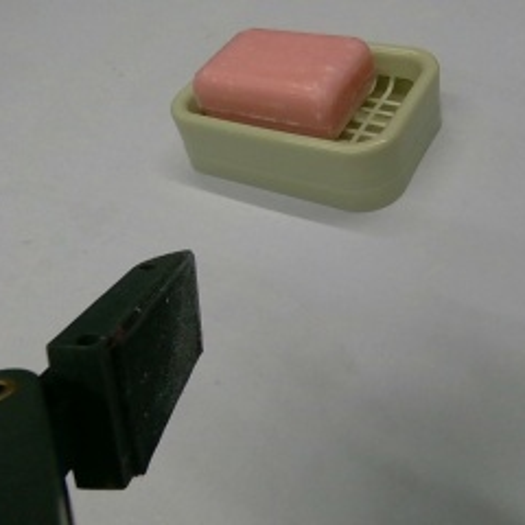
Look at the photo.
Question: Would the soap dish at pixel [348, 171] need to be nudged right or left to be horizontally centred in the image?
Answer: left

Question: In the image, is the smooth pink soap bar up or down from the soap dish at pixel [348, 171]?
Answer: up

